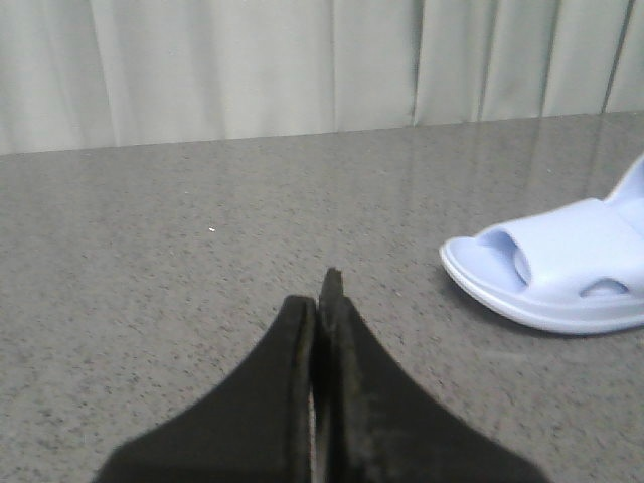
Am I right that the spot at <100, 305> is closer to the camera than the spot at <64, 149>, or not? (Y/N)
Y
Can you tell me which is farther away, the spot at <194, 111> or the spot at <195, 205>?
That's the spot at <194, 111>.
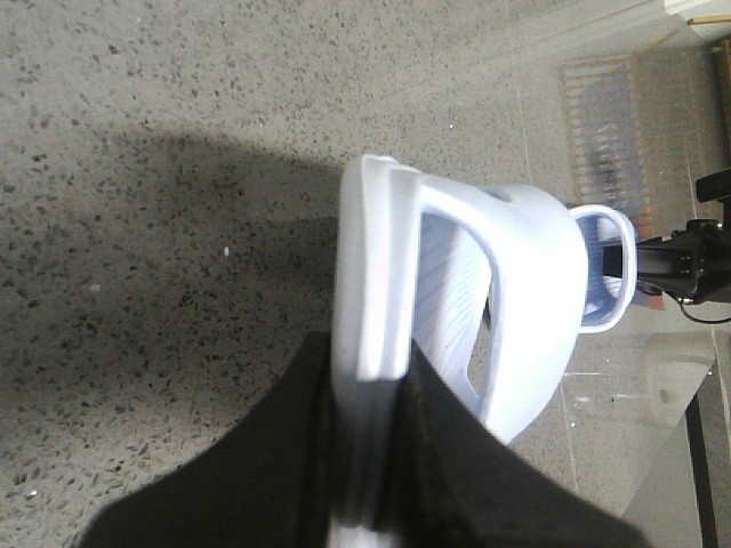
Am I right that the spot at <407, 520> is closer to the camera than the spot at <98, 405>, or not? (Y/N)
Y
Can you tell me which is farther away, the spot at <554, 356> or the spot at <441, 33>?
That's the spot at <441, 33>.
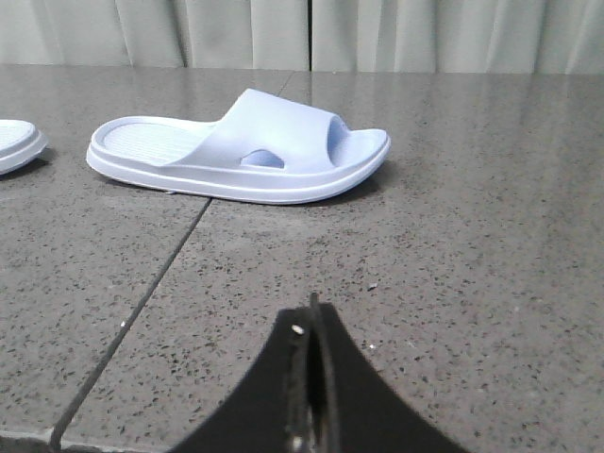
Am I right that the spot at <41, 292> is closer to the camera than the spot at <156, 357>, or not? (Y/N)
N
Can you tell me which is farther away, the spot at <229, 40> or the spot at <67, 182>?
That's the spot at <229, 40>.
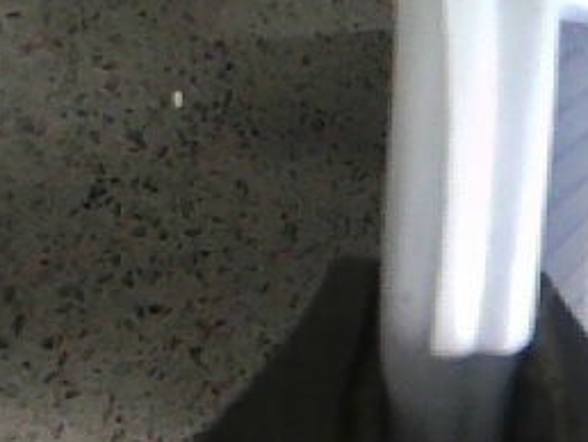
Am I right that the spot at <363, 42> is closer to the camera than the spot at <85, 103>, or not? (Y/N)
N
